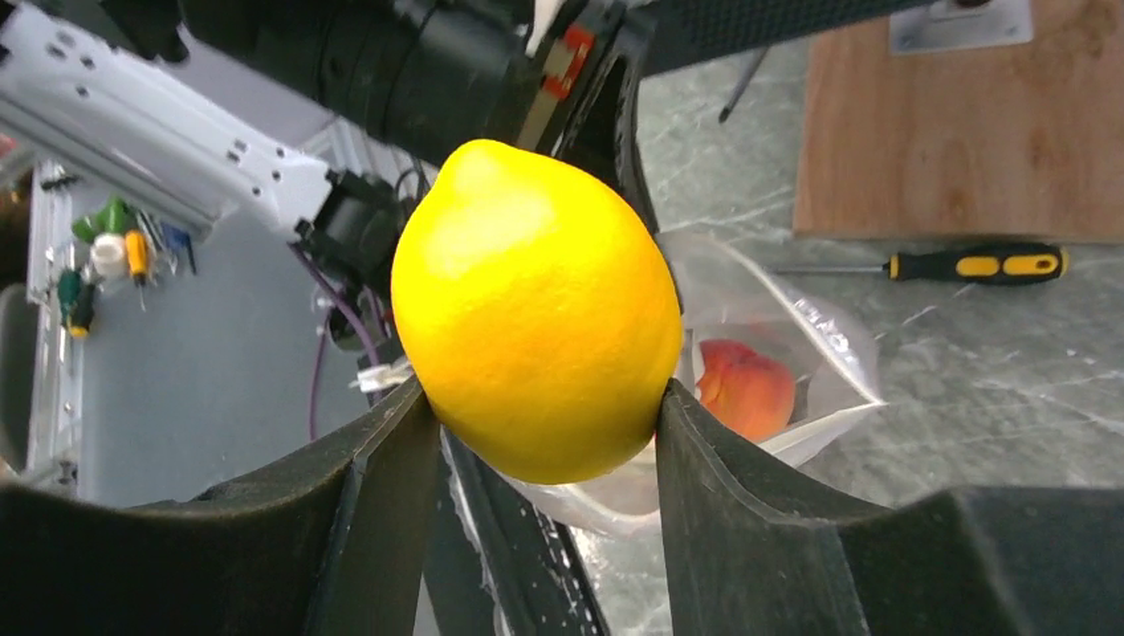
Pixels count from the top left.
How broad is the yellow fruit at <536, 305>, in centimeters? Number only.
6.7
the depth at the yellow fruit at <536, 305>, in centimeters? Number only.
11.6
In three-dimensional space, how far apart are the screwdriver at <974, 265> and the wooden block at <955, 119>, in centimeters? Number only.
13.4
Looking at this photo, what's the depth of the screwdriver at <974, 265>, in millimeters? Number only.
390
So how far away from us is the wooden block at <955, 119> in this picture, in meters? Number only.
0.446
